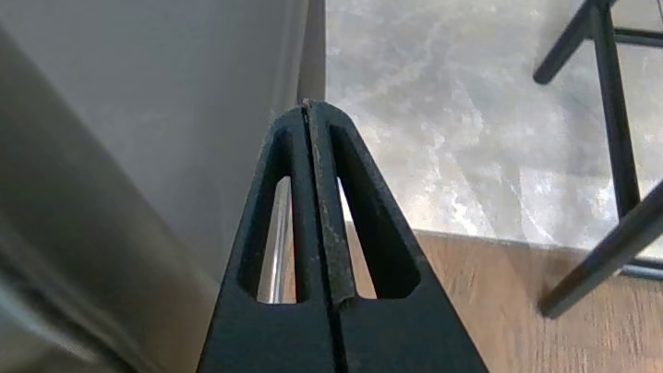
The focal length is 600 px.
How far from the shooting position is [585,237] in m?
0.856

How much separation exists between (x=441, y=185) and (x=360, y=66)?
0.249 m

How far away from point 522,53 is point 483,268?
39.3 cm

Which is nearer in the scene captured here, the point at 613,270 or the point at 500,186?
the point at 613,270

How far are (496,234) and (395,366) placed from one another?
2.668 feet

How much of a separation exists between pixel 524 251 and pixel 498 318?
103 millimetres

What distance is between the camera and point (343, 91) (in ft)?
3.189

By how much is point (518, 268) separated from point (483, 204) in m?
0.099

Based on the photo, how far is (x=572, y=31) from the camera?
2.823ft

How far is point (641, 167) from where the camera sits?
0.912 metres

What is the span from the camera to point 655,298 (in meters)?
0.817

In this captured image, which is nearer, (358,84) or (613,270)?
(613,270)

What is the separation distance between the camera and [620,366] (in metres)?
0.777

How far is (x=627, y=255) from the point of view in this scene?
656 mm

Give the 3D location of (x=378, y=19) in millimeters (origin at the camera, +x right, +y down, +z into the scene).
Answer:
(80, -294, 1051)

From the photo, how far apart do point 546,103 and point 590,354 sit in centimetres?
38.0

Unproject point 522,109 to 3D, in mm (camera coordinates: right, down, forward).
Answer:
(292, -122, 960)

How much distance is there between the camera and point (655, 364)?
2.558 feet

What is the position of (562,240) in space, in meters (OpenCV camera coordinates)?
(0.308, 0.070, 0.854)

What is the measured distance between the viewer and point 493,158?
91.5 centimetres
